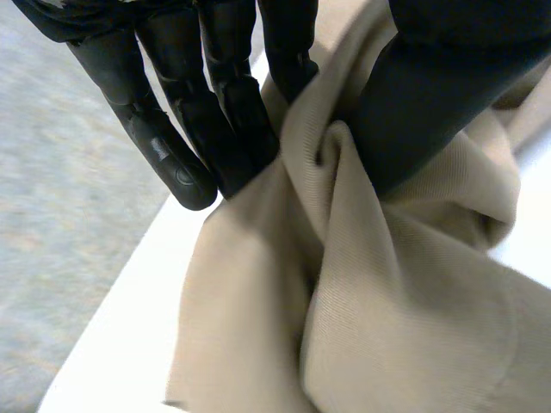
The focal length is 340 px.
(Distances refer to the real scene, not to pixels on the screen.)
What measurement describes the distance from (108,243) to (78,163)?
132 mm

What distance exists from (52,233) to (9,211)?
61 mm

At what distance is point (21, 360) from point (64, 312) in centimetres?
8.8

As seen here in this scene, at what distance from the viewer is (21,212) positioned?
0.47 metres

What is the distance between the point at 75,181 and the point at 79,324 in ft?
0.76

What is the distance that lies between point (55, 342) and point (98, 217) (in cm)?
20.9

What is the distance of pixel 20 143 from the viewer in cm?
45.9

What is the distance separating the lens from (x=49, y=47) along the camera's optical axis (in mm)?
455

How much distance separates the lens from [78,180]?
50.6cm

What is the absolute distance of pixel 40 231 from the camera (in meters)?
0.49

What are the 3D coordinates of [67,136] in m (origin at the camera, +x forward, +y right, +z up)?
(0.487, -0.303, 0.106)

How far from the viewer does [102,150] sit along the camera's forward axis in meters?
0.51

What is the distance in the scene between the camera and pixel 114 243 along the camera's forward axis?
550 millimetres

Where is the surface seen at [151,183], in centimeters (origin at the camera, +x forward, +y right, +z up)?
(56.3, -20.8, 4.3)

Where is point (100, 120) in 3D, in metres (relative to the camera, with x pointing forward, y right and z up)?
(0.505, -0.264, 0.135)

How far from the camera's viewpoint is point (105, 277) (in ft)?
1.81

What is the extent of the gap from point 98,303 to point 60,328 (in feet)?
0.21

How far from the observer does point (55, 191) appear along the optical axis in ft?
1.61
